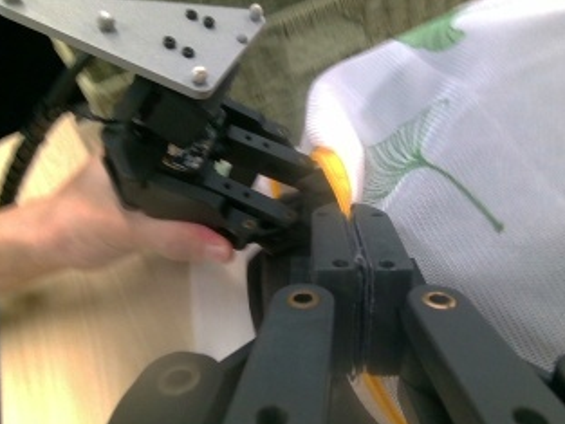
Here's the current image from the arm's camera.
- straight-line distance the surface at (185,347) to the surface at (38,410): 9cm
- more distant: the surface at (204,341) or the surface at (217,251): the surface at (204,341)
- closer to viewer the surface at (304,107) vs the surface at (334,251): the surface at (334,251)
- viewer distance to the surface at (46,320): 29cm
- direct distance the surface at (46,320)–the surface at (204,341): 13cm
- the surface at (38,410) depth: 24cm
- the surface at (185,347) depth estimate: 25cm
